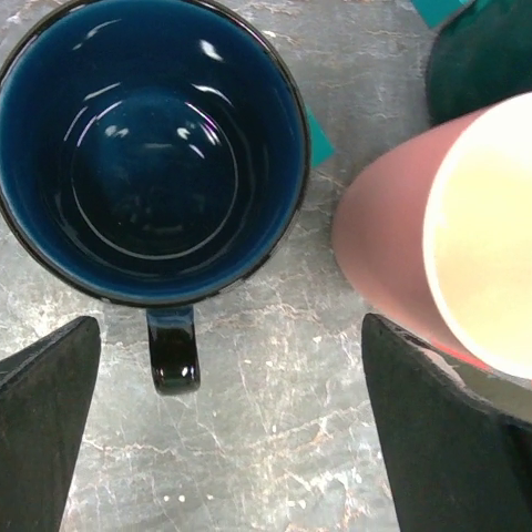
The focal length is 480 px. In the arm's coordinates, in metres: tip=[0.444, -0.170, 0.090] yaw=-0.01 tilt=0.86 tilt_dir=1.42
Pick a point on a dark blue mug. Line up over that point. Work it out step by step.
Dark blue mug: pixel (146, 126)
Where the gripper would land: (204, 302)
Gap right in the image ≈ -0.025 m
Gap up in the image ≈ 0.075 m
Image right, in the arm's axes = (cos(yaw), sin(yaw)) = (cos(-0.01), sin(-0.01)) = (1.000, -0.010)
Image up, in the arm's axes = (-sin(yaw), cos(yaw)) = (0.010, 1.000)
Move = gap right · image right + gap up · image up = -0.025 · (1.000, -0.010) + 0.075 · (0.010, 1.000) = (-0.024, 0.075) m
Target = tip + move = (0.444, -0.170) + (-0.024, 0.075) = (0.420, -0.095) m
Distance to move = √((-0.024)² + 0.075²) = 0.079 m
Lined up before the move (within 0.02 m)? 0.079 ≥ 0.02, so no
